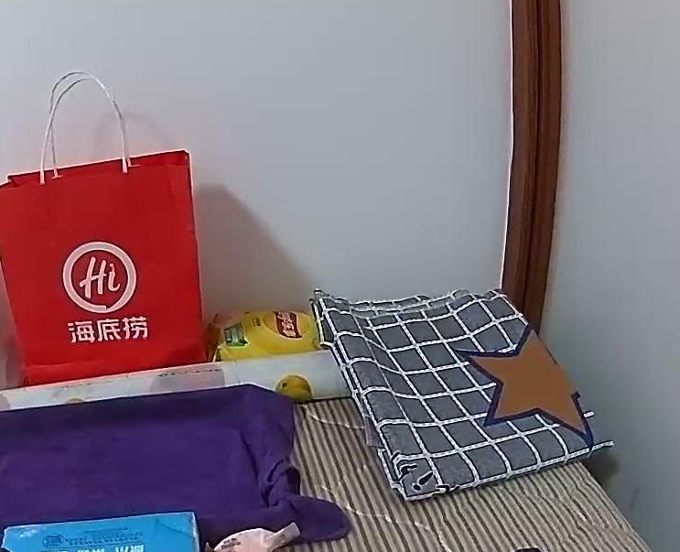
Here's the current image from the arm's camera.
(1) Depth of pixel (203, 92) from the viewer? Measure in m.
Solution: 0.665 meters.
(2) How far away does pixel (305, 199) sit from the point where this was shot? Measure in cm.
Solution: 74.1 centimeters.
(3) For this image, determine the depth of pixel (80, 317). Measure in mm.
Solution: 595 millimeters.
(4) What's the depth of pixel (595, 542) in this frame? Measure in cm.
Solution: 43.6 centimeters.
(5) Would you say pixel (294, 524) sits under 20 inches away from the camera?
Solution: Yes.
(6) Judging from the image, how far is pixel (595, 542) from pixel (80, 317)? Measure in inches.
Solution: 23.2 inches.
